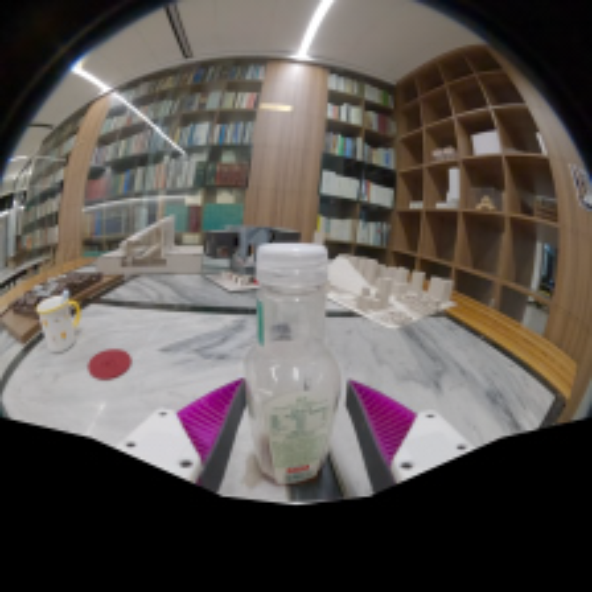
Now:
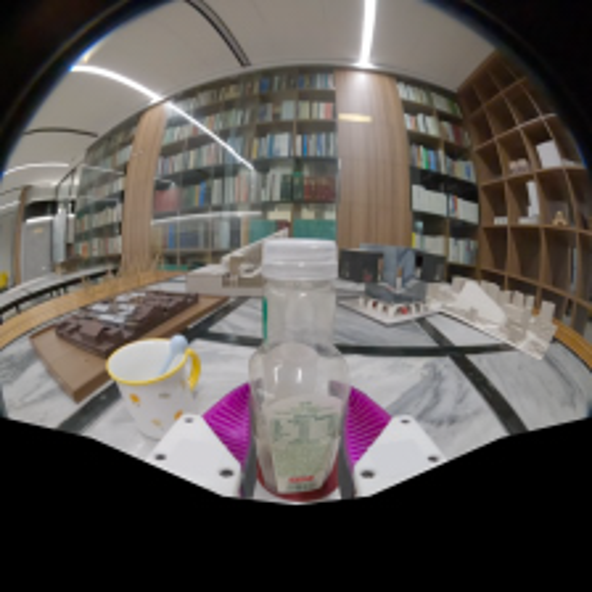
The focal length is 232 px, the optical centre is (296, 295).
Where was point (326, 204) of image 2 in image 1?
[235, 189]
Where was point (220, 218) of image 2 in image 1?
[140, 204]
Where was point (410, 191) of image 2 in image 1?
[320, 176]
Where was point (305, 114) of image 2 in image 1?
[228, 104]
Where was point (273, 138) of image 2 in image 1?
[194, 127]
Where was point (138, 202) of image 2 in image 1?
[74, 191]
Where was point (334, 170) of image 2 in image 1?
[246, 157]
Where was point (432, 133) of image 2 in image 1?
[353, 122]
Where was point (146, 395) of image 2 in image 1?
[50, 319]
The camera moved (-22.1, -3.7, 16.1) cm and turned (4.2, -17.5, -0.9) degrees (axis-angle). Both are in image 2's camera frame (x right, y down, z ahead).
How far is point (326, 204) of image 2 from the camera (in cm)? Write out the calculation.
Match in image 1: (235, 189)
Lens distortion: too large to triangulate
Depth by eye ≈ 214.8 cm
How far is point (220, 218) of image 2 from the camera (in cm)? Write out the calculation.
Match in image 1: (140, 204)
Lens distortion: too large to triangulate
Depth by eye ≈ 230.8 cm
